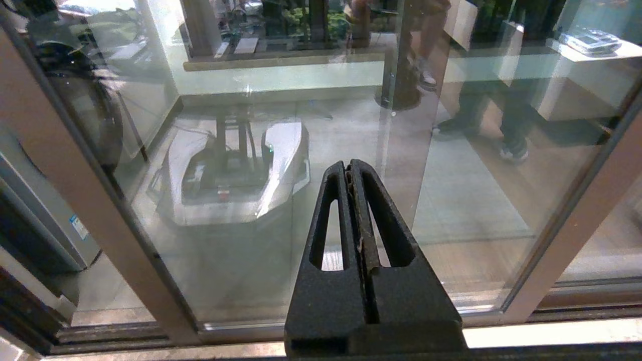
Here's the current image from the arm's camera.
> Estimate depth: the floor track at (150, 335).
The depth is 108.4 centimeters.
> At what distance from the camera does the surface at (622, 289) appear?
Around 123.2 centimeters.
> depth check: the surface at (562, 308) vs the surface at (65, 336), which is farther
The surface at (562, 308) sits farther back.
